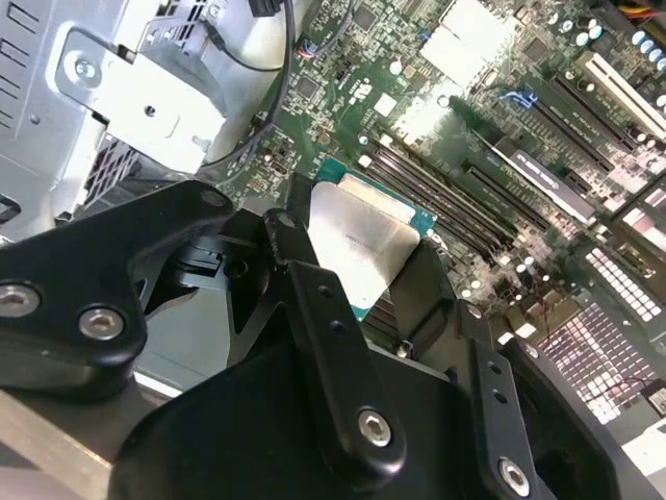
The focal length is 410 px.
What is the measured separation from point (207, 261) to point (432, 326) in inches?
2.70

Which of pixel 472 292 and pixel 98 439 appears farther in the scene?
pixel 472 292

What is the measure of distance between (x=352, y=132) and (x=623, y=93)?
189 mm

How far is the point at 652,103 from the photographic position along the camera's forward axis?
0.950 feet

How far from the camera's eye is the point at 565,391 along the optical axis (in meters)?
0.10

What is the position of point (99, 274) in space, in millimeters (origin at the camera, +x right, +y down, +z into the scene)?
(-39, 4, 69)

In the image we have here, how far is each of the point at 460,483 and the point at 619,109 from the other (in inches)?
12.95

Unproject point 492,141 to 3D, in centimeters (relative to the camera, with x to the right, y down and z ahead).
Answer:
(9.8, -6.5, 25.0)

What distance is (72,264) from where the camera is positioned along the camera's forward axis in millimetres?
68

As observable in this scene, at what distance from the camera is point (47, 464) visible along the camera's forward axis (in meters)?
0.05

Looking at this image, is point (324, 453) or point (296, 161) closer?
point (324, 453)

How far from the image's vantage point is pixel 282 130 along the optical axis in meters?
0.31

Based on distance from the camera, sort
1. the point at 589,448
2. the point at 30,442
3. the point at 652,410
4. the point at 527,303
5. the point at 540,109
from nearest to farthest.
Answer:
the point at 30,442 → the point at 589,448 → the point at 652,410 → the point at 540,109 → the point at 527,303

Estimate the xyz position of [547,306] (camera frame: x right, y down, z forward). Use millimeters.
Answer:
(196, 53, 371)

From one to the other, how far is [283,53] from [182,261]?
0.24 m

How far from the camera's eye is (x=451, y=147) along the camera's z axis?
0.32m

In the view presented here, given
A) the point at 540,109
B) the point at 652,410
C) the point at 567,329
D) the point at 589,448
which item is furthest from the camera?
the point at 567,329

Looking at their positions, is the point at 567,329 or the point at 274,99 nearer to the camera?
the point at 274,99

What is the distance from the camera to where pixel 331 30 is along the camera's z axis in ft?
0.91

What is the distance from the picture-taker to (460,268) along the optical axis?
36.9 cm

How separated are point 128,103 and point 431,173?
0.708ft

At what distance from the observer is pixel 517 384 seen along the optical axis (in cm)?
10.7
